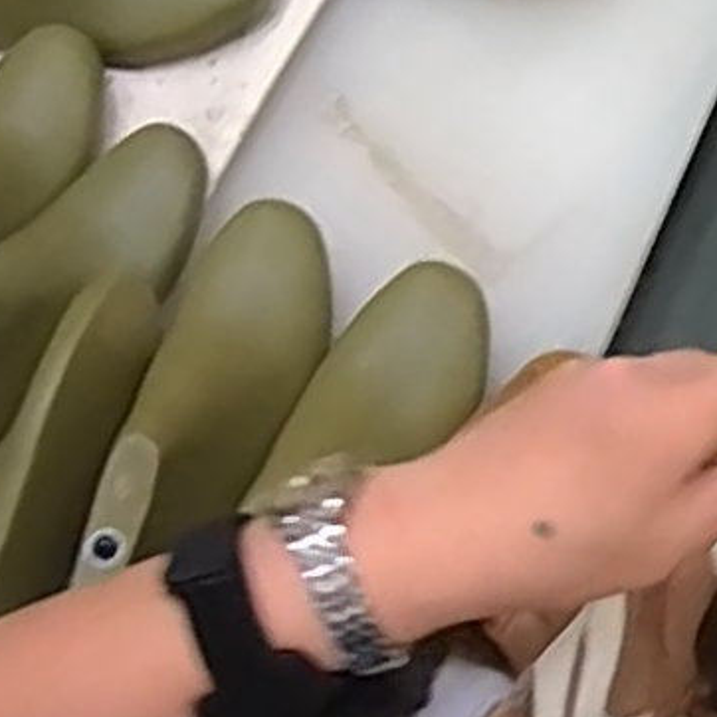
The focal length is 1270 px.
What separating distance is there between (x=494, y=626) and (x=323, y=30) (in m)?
0.37

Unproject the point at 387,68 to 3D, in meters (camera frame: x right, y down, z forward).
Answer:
(0.017, -0.165, 0.713)

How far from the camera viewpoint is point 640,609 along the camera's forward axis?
497mm

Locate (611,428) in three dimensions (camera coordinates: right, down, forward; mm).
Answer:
(71, 20, 355)

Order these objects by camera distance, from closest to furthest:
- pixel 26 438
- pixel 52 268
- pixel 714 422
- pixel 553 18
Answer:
pixel 714 422 → pixel 26 438 → pixel 52 268 → pixel 553 18

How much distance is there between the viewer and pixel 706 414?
0.35m

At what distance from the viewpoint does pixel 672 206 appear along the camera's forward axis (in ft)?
2.33

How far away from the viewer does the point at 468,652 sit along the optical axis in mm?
566

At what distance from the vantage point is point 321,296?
2.085 ft

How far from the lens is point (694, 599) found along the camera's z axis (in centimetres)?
50.5

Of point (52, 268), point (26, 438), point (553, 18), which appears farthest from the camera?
point (553, 18)

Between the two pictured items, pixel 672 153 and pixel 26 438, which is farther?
pixel 672 153

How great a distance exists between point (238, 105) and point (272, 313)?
0.16m

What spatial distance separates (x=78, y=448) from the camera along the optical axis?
578 mm

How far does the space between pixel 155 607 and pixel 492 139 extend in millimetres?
401

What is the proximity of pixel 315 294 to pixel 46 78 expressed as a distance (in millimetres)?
209

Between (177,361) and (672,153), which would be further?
(672,153)

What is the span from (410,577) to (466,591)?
0.63 inches

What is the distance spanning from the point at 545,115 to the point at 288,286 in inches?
6.99

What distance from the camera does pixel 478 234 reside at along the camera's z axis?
0.67 meters

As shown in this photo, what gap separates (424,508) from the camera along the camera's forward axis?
0.36m

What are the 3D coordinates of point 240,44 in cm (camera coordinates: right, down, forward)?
(-6.8, -18.2, 73.3)

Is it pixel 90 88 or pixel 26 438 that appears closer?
pixel 26 438
